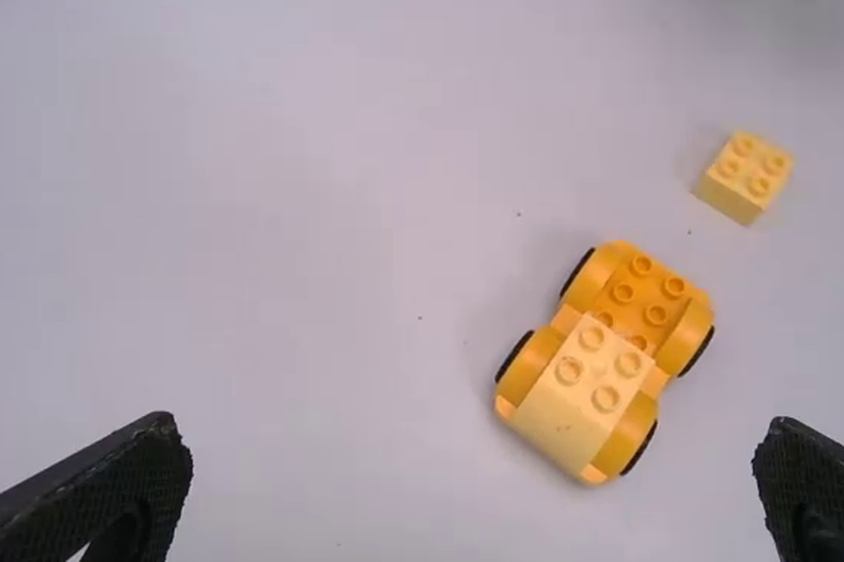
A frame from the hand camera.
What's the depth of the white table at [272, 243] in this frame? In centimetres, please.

28.1 cm.

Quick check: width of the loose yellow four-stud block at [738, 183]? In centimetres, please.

3.3 cm.

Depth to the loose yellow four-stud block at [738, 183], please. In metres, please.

0.282 m.

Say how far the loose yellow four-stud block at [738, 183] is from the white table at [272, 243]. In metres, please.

0.224 m.

